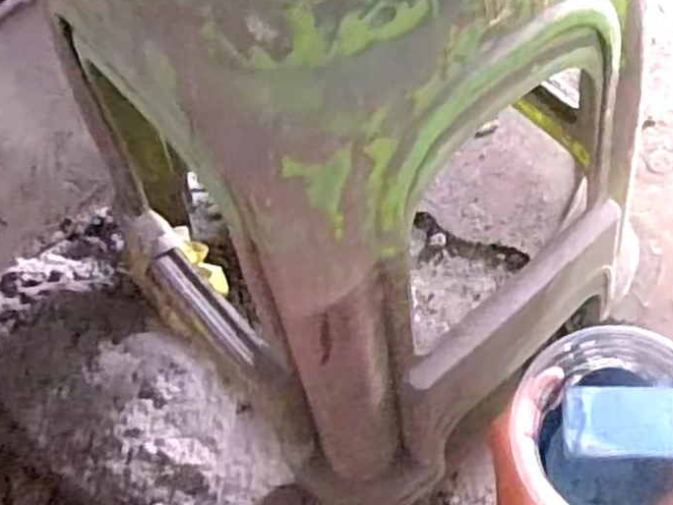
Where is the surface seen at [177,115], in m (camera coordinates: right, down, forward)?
(-0.076, -0.070, 0.398)

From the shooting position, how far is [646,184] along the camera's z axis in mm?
811

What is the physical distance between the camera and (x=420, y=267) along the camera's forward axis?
84.9 cm

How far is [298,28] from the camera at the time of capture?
320 mm

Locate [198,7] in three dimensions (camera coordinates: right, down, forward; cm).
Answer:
(-5.7, -10.6, 33.5)

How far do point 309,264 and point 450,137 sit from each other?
0.101 metres

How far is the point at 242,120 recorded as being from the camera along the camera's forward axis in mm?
363

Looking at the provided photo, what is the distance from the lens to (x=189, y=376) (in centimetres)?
78.4

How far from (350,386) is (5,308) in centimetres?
44.2

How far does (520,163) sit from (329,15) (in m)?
0.592

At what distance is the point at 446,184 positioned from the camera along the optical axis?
88.0cm

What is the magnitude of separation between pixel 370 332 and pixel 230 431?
0.306 metres

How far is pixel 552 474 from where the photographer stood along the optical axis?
0.367m

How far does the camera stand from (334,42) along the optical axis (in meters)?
0.327

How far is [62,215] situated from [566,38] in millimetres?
629

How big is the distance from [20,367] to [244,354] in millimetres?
322

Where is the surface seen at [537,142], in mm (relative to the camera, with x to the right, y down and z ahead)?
(239, -130, 868)

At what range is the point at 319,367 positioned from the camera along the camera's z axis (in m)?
0.500
